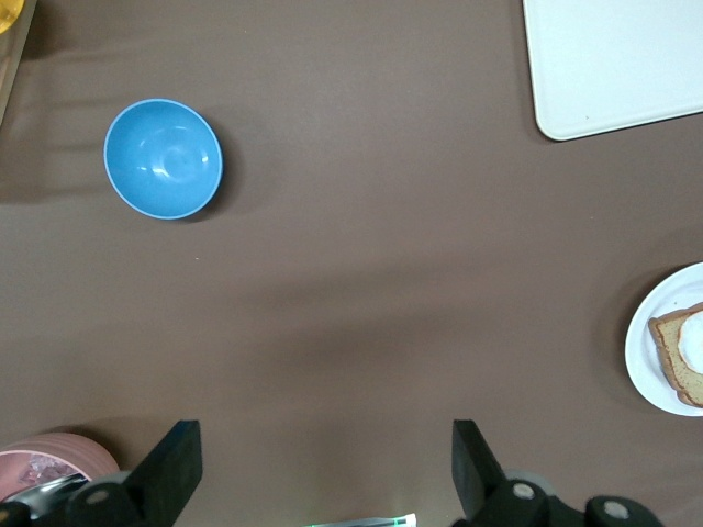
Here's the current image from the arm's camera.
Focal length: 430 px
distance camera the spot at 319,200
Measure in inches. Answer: 21.6 in
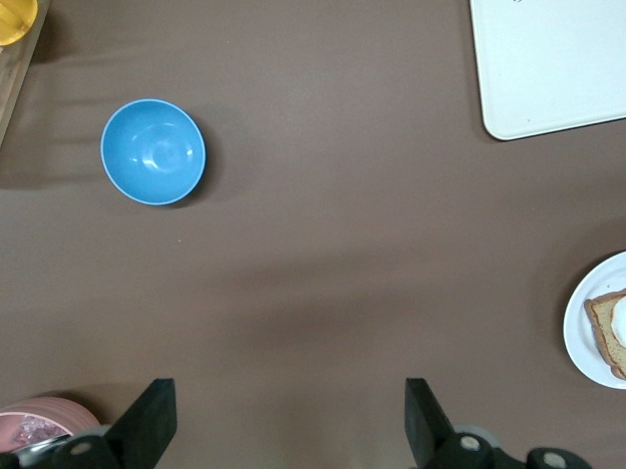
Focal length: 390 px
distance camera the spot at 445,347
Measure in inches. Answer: 23.7 in
